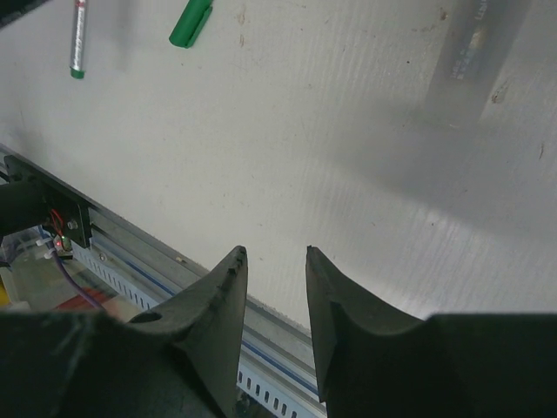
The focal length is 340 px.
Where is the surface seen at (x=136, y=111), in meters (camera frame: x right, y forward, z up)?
(-0.124, 0.291, 0.086)

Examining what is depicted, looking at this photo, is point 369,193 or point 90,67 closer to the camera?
point 369,193

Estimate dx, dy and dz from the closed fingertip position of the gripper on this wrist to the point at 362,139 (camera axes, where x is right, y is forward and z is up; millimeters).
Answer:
(47, 37, 57)

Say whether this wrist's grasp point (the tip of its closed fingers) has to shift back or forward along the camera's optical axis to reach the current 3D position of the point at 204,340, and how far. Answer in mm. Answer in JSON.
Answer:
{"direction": "back", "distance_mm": 86}

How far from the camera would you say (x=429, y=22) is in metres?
0.151

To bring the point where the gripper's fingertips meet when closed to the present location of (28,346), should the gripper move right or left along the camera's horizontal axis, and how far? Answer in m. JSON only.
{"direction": "left", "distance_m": 0.023}

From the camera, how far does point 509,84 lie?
0.142 metres

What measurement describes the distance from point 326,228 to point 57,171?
1.213 ft

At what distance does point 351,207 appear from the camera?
8.03 inches

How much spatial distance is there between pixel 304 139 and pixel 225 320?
14.3 centimetres

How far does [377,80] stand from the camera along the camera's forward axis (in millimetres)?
172

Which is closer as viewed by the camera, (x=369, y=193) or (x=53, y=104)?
(x=369, y=193)

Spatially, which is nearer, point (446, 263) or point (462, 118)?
point (462, 118)

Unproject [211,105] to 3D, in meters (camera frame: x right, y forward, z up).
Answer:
(-0.048, 0.240, 0.075)

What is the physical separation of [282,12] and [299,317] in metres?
0.206

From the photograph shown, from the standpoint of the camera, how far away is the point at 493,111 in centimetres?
14.8

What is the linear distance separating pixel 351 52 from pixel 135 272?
0.334m

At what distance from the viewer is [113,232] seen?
39.1cm

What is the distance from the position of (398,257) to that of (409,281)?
0.016m

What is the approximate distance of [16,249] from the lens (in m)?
0.661

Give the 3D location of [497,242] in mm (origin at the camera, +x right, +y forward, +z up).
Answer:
(107, 165, -15)

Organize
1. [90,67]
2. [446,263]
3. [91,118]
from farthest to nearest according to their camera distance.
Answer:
[91,118], [90,67], [446,263]

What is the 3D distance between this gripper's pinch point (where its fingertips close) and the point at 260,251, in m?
0.112

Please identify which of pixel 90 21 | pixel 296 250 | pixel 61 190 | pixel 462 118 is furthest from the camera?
pixel 61 190

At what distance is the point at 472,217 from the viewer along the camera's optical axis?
0.550 feet

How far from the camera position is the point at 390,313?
76 millimetres

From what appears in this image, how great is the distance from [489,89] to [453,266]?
3.54 inches
